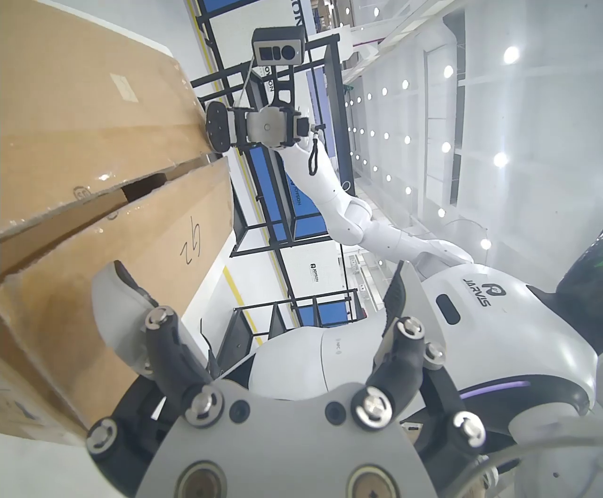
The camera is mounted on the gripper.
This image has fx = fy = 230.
the depth at pixel (306,355)?
~50 cm.
What's the spatial distance between pixel (381,53) and pixel (405,211)?
~328 cm.
From where the camera stands, is pixel (405,211) or pixel (242,137) closer?
Pixel (242,137).
Distance from camera: which is greater, pixel (301,19) or pixel (378,342)?
Pixel (301,19).
Which one is closer up, pixel (381,53) or pixel (228,22)?
Pixel (228,22).
